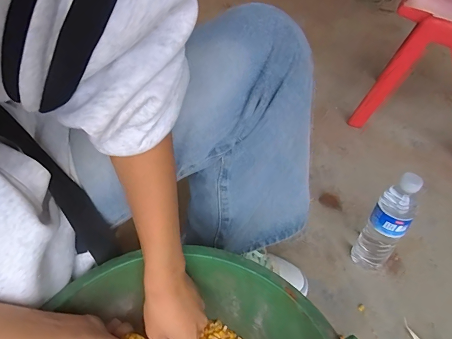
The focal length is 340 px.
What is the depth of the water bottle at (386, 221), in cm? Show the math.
Opposite edges: (415, 174), (364, 267)
True size ≈ 18.3 cm
Size in the image = √((415 − 364)² + (267 − 174)²) = 106 px
Depth = focal length × true size ÷ size in the image = 340 × 18.3 ÷ 106 = 58.7 cm
